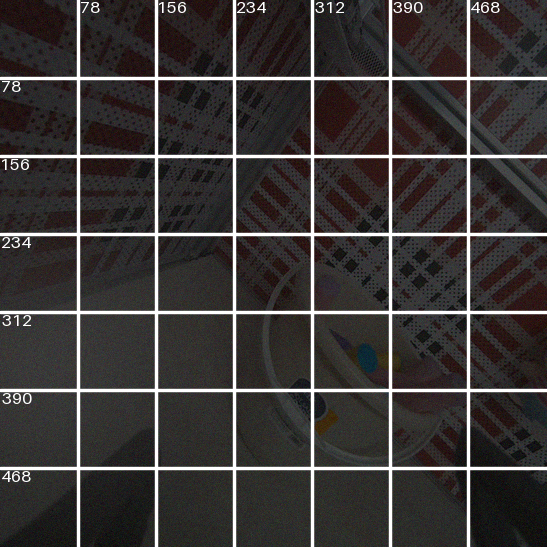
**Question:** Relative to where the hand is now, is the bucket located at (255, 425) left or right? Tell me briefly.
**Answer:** Confirmed: left.

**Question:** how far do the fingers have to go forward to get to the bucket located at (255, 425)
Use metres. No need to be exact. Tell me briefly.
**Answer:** Still 0.17 m.

